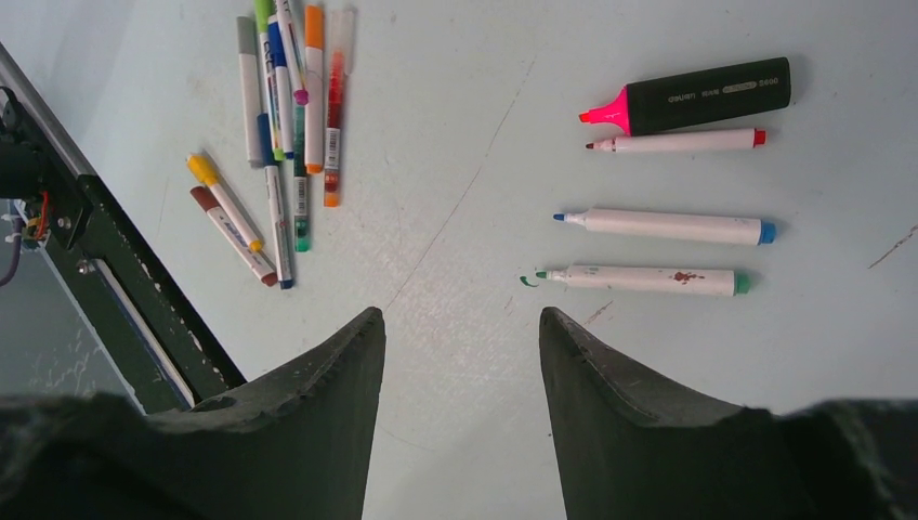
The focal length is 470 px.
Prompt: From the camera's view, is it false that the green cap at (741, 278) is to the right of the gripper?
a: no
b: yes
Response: a: no

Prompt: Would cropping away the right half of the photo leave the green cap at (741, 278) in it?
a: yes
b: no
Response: b: no

